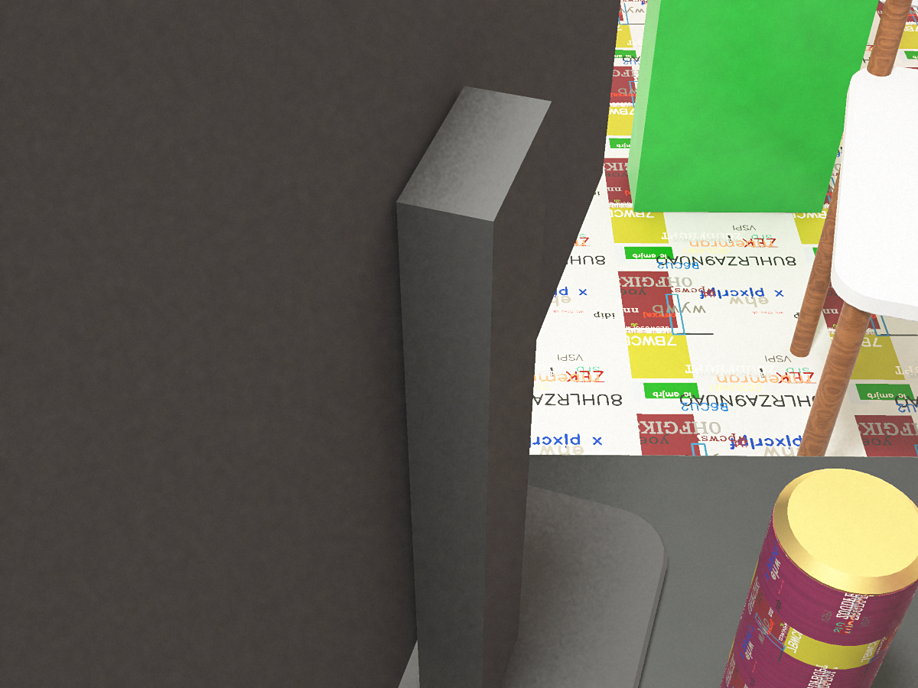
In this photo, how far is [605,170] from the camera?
6.590ft

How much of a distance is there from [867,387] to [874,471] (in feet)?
3.663

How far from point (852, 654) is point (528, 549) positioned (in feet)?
0.556

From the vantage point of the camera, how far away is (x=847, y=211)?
1.188m

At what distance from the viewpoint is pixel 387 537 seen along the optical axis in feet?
1.190

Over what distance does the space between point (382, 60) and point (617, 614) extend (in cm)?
32.6

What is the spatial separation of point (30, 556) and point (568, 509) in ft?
1.353

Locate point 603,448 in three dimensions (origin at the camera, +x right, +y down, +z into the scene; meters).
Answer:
(0.191, 0.138, 1.568)

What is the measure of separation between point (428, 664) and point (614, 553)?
13.2 cm

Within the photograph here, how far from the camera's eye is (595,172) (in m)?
0.618

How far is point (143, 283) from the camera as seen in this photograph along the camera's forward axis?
7.14 inches

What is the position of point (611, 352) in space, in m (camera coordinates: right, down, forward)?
(0.219, 0.013, 1.696)

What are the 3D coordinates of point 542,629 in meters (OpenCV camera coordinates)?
(0.036, 0.124, 0.514)

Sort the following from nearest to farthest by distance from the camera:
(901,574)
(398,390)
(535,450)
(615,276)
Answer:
(398,390) → (901,574) → (535,450) → (615,276)

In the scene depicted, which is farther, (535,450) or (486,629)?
(535,450)

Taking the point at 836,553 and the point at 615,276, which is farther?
the point at 615,276

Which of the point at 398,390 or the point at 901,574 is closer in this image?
the point at 398,390

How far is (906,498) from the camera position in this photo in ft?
1.344

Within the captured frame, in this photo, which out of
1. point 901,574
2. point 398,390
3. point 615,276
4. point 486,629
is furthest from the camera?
point 615,276

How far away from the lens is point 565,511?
56.0 cm

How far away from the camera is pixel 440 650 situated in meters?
0.433

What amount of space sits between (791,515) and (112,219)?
0.972 feet

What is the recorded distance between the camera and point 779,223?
190.5cm
